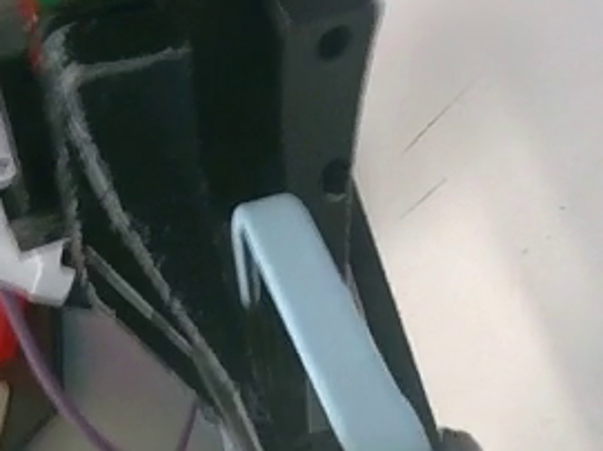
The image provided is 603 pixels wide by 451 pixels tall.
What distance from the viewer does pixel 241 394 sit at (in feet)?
0.646

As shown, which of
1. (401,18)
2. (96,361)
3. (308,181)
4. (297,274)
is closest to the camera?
(297,274)

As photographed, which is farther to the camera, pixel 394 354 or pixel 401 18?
pixel 401 18

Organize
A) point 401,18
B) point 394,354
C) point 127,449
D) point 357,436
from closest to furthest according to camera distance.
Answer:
point 357,436
point 394,354
point 401,18
point 127,449

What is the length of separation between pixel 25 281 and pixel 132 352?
0.843 ft

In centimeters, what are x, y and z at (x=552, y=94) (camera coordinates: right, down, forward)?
(12.7, -6.6, 43.9)

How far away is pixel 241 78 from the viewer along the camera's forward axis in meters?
0.173

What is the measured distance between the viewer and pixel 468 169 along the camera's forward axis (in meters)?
0.470

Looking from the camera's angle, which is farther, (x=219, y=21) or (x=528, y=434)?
(x=528, y=434)

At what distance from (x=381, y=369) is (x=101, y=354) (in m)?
0.640

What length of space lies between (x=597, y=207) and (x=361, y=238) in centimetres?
16.7

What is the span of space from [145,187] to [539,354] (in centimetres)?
26.9

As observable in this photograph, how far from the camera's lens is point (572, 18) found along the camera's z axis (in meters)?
0.446

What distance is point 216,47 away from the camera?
6.56 inches

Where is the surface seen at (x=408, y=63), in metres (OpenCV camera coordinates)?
(0.066, -0.098, 0.544)

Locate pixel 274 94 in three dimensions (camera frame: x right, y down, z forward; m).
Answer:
(-0.005, -0.024, 0.172)

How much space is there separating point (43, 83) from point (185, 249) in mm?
40

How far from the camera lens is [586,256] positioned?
0.388 m

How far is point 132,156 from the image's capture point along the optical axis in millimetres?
163

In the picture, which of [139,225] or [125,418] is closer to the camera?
[139,225]

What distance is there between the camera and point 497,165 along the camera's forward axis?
45.2 centimetres

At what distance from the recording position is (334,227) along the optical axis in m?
0.195

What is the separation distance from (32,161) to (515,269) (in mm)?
274
